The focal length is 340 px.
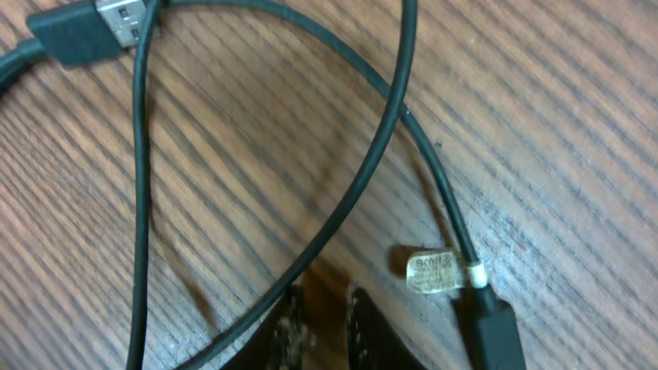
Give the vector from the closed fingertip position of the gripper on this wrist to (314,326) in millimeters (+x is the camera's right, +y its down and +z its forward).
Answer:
(-4, 8, 4)

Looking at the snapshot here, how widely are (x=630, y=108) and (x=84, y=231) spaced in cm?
16.9

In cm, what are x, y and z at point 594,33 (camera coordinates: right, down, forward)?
(7.9, -4.5, 9.8)

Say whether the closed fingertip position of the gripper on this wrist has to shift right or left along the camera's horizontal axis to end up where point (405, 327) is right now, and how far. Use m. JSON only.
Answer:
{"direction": "right", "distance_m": 0.023}

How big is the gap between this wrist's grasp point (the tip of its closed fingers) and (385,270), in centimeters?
1.9

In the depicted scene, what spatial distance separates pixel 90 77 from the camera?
10.5 centimetres

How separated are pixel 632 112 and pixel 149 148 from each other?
0.15 m

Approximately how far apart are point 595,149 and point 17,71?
18.0cm

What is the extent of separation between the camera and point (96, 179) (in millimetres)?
103

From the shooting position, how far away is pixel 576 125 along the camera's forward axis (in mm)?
98

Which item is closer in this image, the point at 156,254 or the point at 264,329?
the point at 264,329

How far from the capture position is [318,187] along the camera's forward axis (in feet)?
0.33

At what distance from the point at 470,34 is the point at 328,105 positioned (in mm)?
48

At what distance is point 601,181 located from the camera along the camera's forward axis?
9.7 cm

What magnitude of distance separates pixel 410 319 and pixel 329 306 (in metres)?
0.02

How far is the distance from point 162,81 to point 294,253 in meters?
0.07

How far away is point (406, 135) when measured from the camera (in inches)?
3.94

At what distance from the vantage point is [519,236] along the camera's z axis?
0.10 metres

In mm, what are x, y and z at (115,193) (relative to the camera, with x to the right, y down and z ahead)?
(-67, 2, 103)

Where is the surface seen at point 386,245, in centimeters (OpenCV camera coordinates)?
(1.6, 1.7, 9.8)

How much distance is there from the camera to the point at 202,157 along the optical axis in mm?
102

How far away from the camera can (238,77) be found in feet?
0.34

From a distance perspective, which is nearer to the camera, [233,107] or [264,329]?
[264,329]

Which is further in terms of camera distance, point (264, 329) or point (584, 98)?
point (584, 98)
